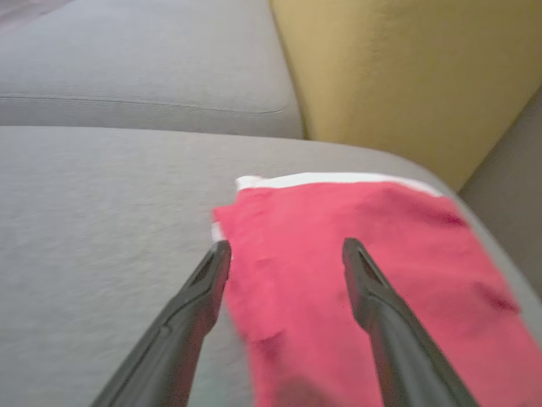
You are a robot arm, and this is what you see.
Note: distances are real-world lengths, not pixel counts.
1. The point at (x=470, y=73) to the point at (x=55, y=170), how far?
approximately 47.5 cm
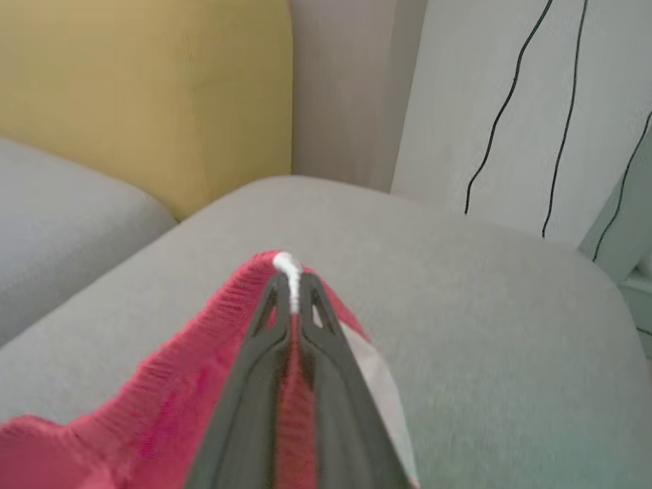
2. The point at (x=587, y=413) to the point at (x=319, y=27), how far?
approximately 68.5 cm
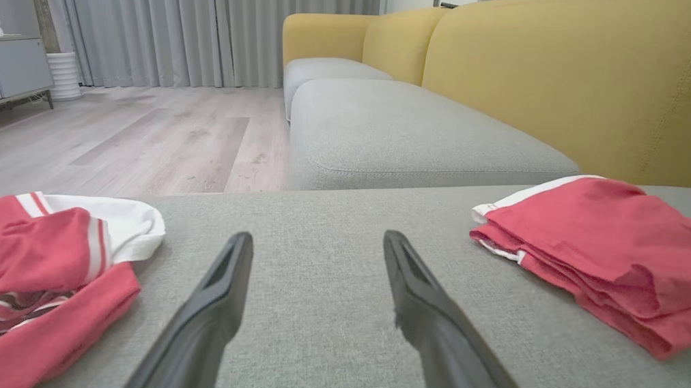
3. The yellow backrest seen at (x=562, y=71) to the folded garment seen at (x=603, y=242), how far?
approximately 74.5 cm
